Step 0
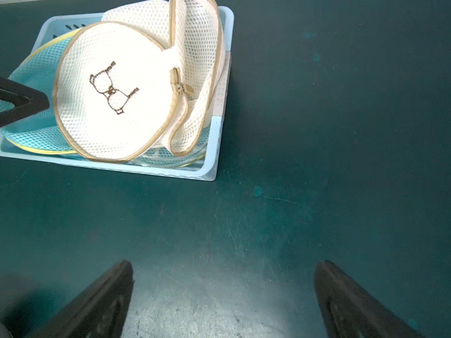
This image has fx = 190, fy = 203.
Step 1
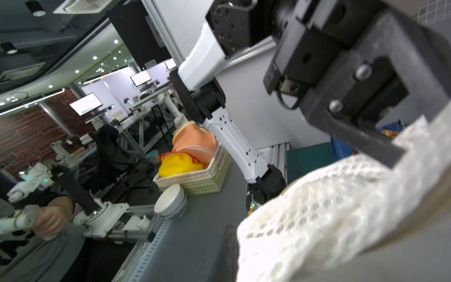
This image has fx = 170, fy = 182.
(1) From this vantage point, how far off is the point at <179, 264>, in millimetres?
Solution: 523 mm
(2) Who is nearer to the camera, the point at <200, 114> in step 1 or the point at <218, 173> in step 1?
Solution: the point at <200, 114> in step 1
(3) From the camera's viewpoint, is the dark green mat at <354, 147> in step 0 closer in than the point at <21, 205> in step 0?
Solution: yes
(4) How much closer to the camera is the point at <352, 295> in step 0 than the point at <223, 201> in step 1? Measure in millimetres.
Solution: 575 mm
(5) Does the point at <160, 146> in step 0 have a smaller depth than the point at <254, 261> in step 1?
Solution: no
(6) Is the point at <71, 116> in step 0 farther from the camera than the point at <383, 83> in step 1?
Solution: yes
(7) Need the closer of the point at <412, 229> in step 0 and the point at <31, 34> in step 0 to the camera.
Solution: the point at <412, 229> in step 0
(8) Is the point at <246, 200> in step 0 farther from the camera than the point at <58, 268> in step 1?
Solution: no
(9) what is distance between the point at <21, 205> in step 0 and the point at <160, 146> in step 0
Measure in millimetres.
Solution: 295 mm
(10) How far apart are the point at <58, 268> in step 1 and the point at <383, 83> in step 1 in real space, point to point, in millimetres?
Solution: 1045 mm
